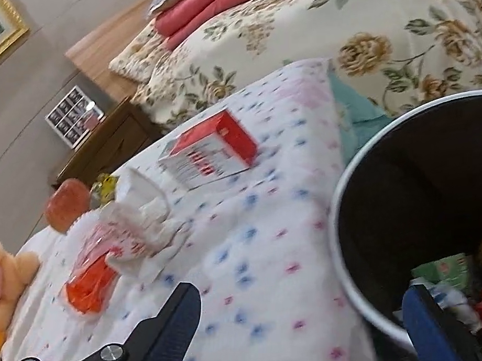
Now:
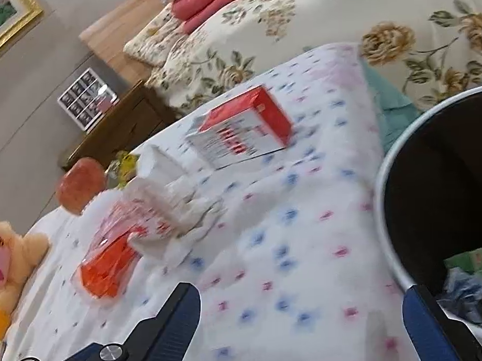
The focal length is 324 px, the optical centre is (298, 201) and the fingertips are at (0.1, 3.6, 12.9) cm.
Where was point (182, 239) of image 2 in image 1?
[155, 258]
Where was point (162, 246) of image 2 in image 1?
[137, 265]
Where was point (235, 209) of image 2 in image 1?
[202, 229]
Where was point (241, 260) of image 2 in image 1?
[207, 277]
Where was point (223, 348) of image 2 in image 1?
[190, 358]
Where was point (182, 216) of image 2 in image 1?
[154, 237]
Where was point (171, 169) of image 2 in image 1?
[146, 191]
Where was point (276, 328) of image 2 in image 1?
[234, 339]
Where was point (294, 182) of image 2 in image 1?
[254, 203]
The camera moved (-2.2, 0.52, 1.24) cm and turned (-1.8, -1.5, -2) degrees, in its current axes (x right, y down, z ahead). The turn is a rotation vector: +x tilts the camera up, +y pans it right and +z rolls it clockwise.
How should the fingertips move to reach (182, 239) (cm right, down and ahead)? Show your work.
Same point in image 1: (155, 258)
Lens distortion: too large to triangulate
Depth ≈ 21.6 cm
Right of the camera ≈ -8.1 cm
Down from the camera ≈ 2.6 cm
From the fingertips = (right, down, depth) - fingertips = (-8.1, 2.6, 21.6) - (0.1, 3.6, 12.9) = (-8.2, -1.0, 8.7) cm
Would the fingertips close on that exact spot? no
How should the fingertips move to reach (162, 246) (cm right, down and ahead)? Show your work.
Same point in image 1: (137, 265)
Lens distortion: too large to triangulate
Depth ≈ 20.9 cm
Right of the camera ≈ -9.5 cm
Down from the camera ≈ 3.1 cm
From the fingertips = (right, down, depth) - fingertips = (-9.5, 3.1, 20.9) - (0.1, 3.6, 12.9) = (-9.6, -0.5, 8.0) cm
Would the fingertips close on that exact spot? no
